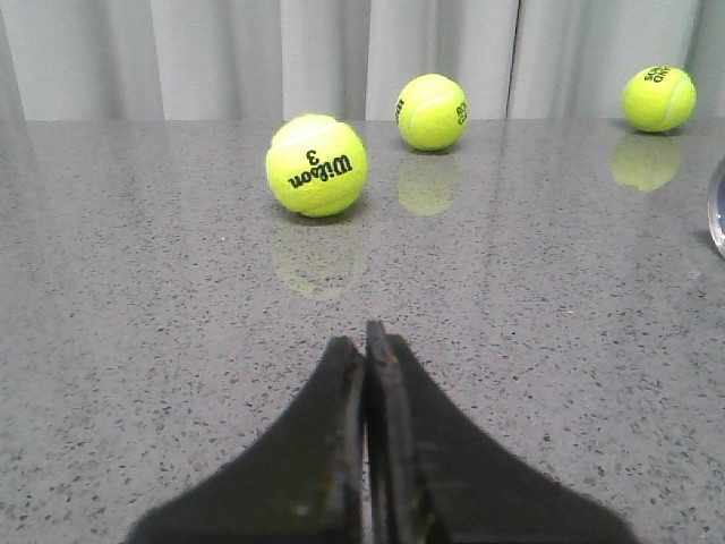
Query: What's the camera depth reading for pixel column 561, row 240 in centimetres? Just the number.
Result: 35.5
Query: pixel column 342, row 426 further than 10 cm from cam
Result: no
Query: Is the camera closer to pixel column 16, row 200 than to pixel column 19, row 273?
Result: no
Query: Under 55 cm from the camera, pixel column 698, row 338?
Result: yes
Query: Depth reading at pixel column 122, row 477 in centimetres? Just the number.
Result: 19.1
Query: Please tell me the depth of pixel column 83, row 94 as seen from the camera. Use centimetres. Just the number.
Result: 64.5
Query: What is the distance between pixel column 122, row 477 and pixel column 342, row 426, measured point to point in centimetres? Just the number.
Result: 14.5
